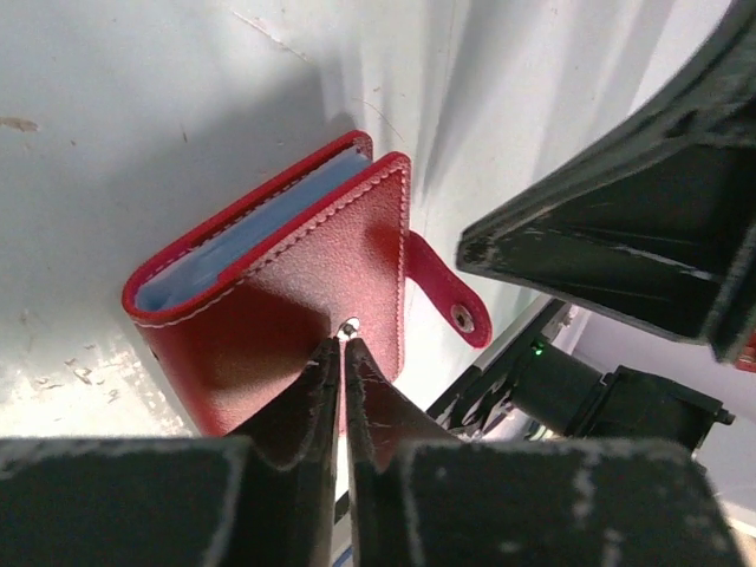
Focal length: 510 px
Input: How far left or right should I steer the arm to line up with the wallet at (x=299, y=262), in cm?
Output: Laterally, the wallet at (x=299, y=262) lies away from the gripper tips by 0.9 cm left.
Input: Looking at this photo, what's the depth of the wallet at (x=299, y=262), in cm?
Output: The estimated depth of the wallet at (x=299, y=262) from the camera is 12.0 cm.
